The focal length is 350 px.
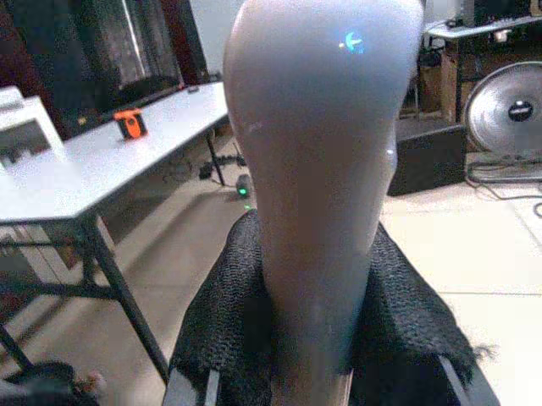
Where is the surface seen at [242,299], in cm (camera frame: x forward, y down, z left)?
(6.2, 1.7, 0.6)

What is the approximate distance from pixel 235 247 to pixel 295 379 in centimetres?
2.9

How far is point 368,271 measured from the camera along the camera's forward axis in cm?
6.7

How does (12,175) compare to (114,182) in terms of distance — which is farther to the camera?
(12,175)

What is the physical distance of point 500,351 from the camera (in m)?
0.865

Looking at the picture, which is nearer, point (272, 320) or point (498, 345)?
point (272, 320)

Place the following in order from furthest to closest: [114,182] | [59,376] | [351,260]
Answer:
[59,376] → [114,182] → [351,260]

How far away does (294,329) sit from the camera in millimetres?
63

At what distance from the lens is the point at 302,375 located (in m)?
0.069

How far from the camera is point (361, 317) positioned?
6.6cm

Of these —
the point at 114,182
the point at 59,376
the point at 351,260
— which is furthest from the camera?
the point at 59,376

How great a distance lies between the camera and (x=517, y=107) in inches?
56.16

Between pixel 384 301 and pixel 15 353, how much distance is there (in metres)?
1.272

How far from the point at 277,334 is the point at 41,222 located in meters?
0.643

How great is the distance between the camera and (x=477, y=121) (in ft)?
4.992

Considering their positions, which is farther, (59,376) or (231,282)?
(59,376)

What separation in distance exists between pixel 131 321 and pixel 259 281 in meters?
0.781

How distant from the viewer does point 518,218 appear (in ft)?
4.225

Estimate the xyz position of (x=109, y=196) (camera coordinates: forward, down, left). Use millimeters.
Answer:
(632, -12, 301)

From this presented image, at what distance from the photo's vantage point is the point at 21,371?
3.068 ft

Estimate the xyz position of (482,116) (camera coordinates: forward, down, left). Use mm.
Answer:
(1506, -381, -912)
